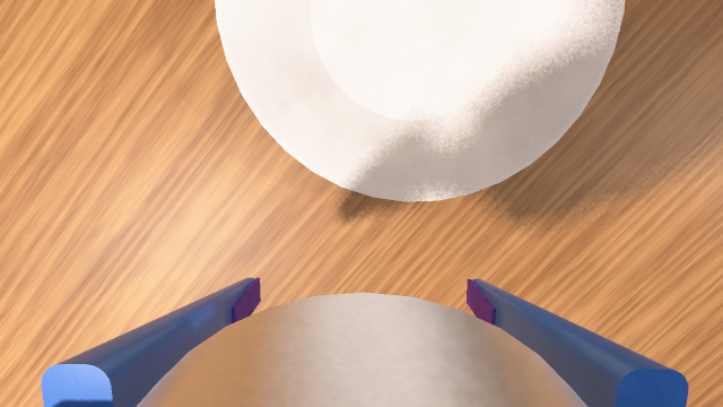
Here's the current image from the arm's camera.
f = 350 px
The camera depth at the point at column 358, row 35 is 16.8 centimetres.
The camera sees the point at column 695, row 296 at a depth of 19.9 centimetres.
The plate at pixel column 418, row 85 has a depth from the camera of 17.3 centimetres.
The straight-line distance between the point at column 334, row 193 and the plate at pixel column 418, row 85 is 6.8 centimetres.
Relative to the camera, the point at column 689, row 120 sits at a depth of 18.2 centimetres.
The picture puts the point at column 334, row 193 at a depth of 18.5 centimetres.
